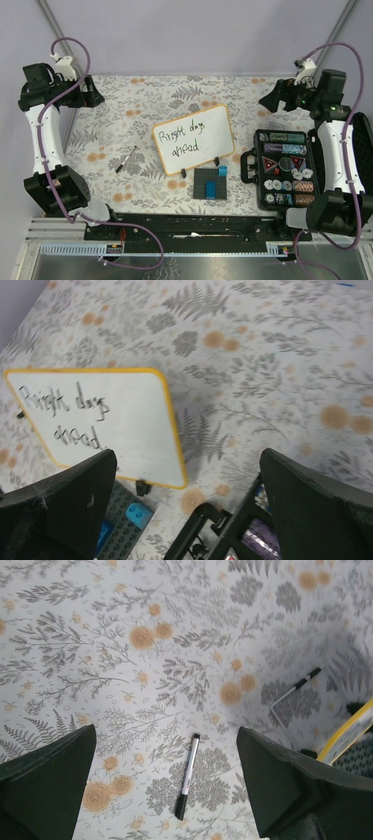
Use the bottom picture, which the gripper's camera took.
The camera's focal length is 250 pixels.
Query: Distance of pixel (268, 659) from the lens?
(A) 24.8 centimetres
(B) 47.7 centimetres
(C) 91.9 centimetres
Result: B
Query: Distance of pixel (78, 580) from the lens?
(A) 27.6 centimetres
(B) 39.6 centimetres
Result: B
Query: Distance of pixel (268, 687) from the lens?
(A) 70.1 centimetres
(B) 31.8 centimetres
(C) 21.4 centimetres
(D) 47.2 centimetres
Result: D
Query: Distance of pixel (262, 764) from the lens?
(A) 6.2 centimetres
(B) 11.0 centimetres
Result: B
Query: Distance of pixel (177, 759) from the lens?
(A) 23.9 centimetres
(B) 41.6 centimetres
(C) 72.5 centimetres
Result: B
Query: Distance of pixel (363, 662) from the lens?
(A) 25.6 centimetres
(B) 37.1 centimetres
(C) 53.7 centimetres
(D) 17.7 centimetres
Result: C
